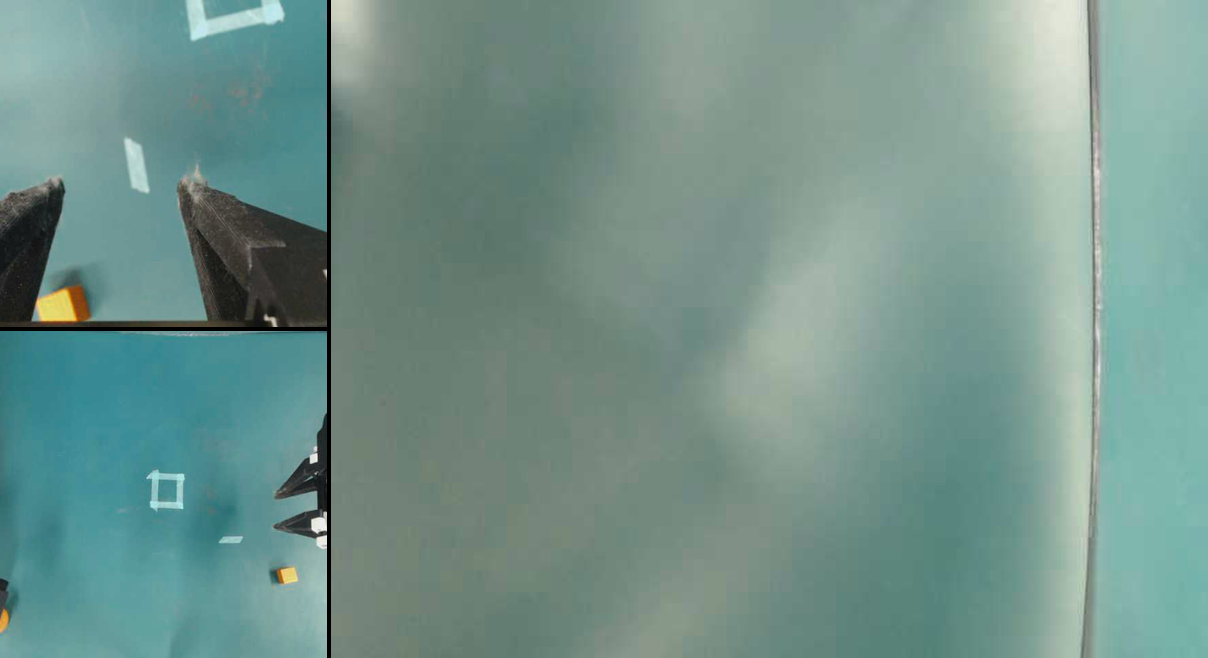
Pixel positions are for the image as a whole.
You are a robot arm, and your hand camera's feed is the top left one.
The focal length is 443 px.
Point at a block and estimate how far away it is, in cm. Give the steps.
Position in the image: (62, 304)
Endpoints: (37, 313), (86, 301)
Span in the image = √((86 − 37)² + (313 − 301)²) = 50 px
Actual span ≈ 3.5 cm
Distance = focal length × actual span ÷ span in the image = 443 × 3.5 ÷ 50 = 31.0 cm
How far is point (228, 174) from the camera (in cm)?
30.8
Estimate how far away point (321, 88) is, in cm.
30.2
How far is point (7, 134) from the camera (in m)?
0.36
